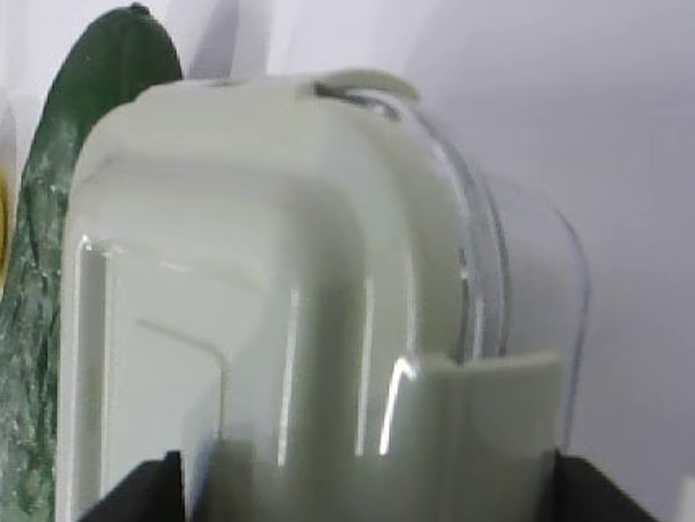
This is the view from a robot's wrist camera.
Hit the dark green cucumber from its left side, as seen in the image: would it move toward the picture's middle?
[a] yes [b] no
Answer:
a
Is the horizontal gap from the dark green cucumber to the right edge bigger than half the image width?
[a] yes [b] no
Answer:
a
